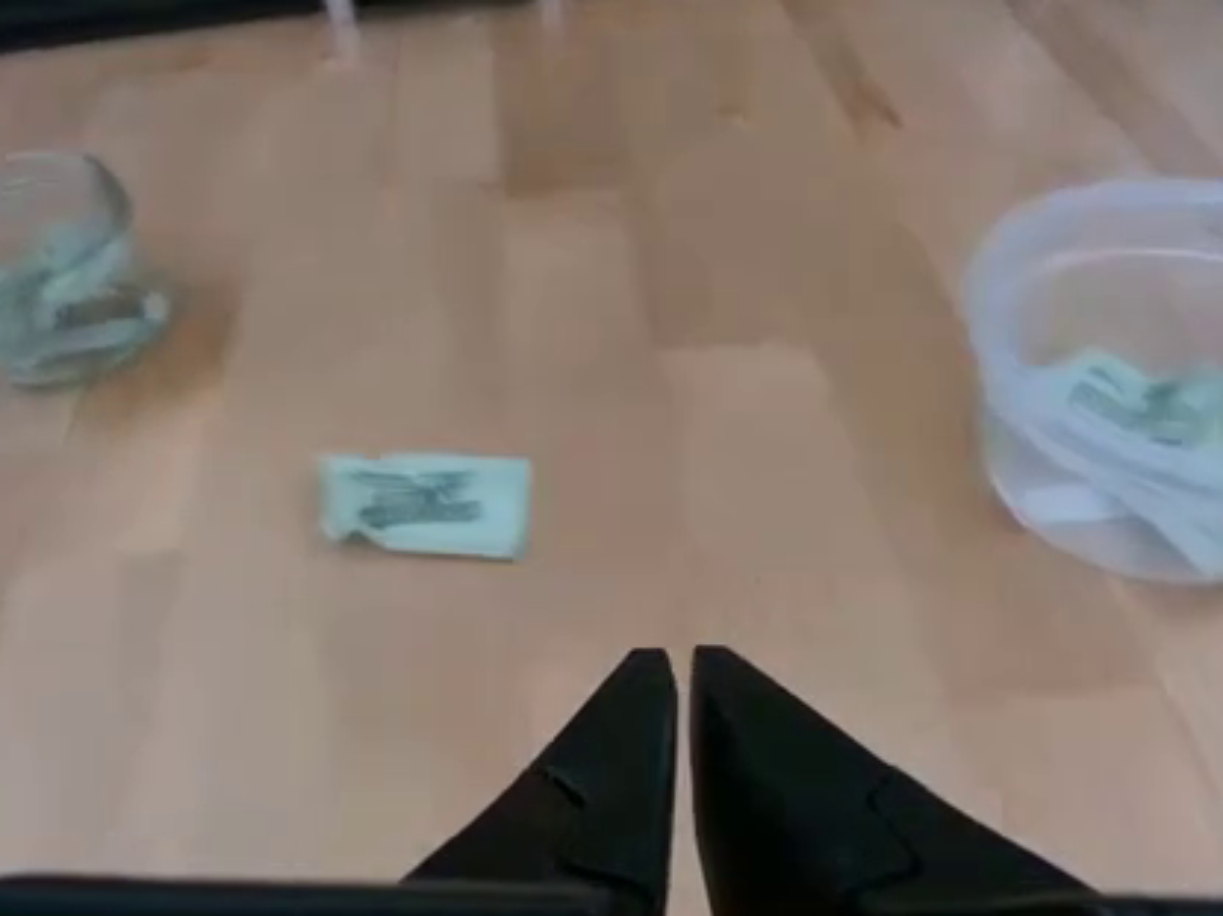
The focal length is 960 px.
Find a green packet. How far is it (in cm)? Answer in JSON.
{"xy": [425, 502], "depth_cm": 26.2}
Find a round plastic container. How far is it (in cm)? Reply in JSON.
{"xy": [1165, 287], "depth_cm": 26.4}
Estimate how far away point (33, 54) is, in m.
0.49
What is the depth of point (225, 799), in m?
0.21
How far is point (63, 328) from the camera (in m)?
0.30
